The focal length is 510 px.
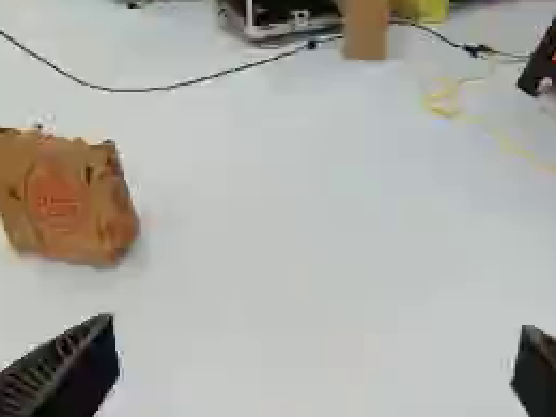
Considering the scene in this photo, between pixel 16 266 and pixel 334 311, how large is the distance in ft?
2.843

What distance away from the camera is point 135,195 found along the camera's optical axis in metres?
1.646

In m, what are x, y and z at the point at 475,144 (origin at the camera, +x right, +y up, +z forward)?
(0.717, 0.232, 1.820)

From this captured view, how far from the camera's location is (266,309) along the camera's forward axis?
4.175ft

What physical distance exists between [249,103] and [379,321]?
1178mm

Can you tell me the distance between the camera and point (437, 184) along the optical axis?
1640 millimetres

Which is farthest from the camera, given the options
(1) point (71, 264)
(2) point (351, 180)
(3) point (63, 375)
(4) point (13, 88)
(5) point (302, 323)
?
(4) point (13, 88)

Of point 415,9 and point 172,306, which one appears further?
point 415,9

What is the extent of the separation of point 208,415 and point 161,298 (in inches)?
14.18

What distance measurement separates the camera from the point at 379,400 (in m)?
1.065

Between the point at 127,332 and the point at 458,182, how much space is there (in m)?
1.101

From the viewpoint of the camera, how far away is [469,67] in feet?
7.544

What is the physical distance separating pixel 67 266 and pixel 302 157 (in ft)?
2.697

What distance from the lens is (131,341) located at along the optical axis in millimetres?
1219

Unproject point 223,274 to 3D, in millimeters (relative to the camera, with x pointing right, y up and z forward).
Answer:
(-145, -178, 1372)

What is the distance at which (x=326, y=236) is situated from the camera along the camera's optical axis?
1474 mm

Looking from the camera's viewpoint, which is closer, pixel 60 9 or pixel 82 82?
pixel 82 82

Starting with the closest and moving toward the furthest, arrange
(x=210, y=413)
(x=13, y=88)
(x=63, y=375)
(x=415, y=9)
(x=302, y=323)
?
(x=63, y=375), (x=210, y=413), (x=302, y=323), (x=13, y=88), (x=415, y=9)

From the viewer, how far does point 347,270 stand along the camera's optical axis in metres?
1.363

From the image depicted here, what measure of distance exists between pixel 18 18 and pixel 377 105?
2.048 meters

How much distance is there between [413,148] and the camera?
181.1 centimetres

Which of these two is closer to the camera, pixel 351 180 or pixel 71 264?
pixel 71 264

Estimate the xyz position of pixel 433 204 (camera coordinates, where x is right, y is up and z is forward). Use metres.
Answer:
(0.481, 0.012, 1.564)
